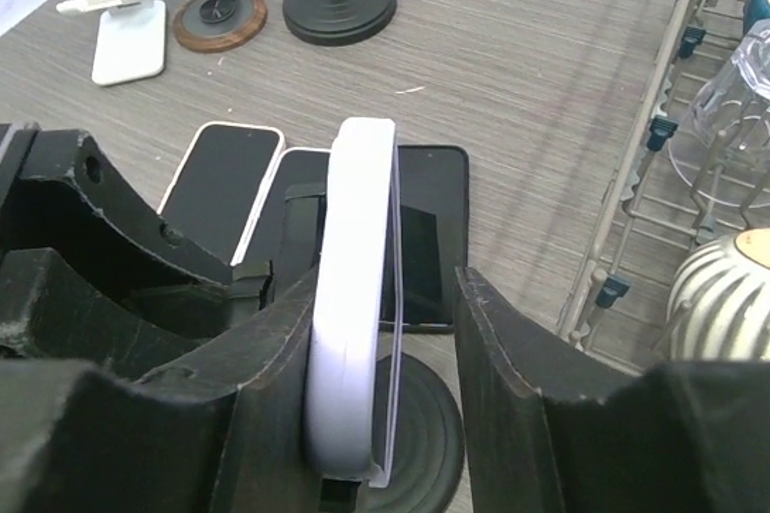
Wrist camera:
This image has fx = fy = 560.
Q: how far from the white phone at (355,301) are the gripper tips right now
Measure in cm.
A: About 4.6 cm
